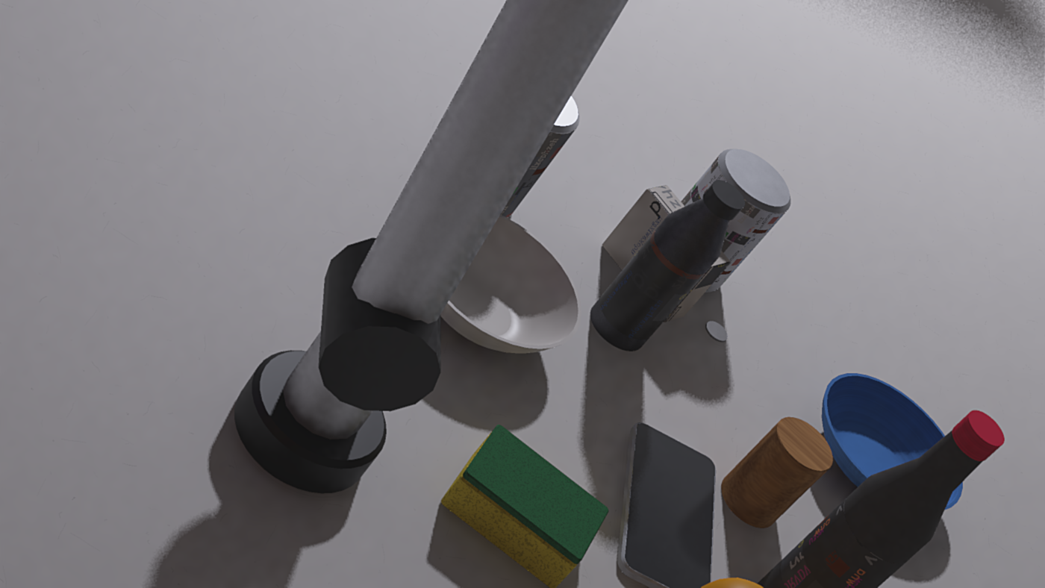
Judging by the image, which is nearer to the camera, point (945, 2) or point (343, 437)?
point (343, 437)

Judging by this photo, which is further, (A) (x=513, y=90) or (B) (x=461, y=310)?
(B) (x=461, y=310)

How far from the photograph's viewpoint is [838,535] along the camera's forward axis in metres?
1.267

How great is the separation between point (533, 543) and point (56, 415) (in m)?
0.325

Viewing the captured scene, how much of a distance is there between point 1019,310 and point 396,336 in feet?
3.214

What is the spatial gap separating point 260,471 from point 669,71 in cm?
80.1

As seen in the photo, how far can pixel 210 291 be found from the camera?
125.5cm

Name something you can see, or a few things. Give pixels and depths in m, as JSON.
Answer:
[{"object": "bottle", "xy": [666, 269], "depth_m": 1.409}, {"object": "bowl", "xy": [875, 427], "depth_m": 1.568}]

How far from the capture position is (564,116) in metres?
1.437

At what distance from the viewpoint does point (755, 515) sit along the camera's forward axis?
1.389 meters

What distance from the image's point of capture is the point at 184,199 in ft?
4.281

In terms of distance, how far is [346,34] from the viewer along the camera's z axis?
5.115ft

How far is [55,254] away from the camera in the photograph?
1200 millimetres

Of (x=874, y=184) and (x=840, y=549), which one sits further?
(x=874, y=184)

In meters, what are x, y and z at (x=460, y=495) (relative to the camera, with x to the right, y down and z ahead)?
(-0.042, 0.135, 1.222)

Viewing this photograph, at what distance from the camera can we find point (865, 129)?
77.52 inches

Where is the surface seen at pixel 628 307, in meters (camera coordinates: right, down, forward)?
(0.084, 0.011, 1.437)

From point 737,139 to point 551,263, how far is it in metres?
0.441
